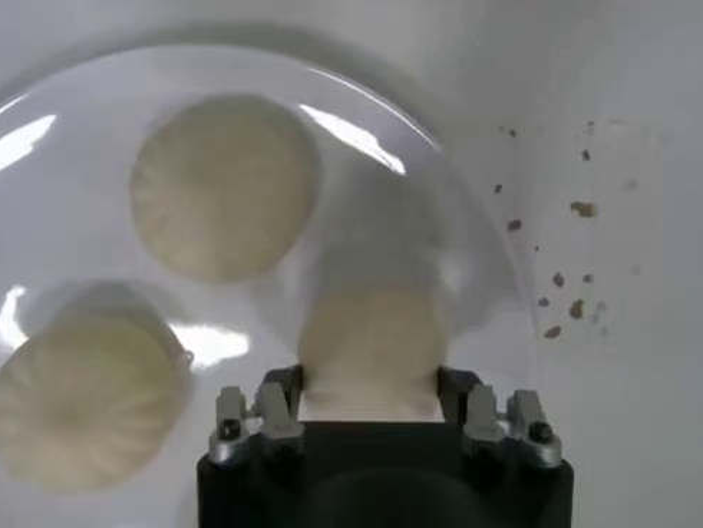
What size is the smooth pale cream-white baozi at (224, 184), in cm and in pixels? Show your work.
Real size ≈ 8.8 cm
Opposite edges: (224, 96), (224, 281)
Apparent size = 281 − 96 = 185 px
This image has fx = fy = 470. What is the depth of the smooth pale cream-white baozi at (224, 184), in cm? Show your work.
Distance from the camera = focal length × real size ÷ apparent size = 470 × 8.8 ÷ 185 = 22.4 cm
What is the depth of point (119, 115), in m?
0.22
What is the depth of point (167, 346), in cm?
24.1
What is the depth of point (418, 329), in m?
0.23
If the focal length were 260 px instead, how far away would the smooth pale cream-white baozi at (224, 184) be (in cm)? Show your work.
Distance from the camera = focal length × real size ÷ apparent size = 260 × 8.8 ÷ 185 = 12.4 cm
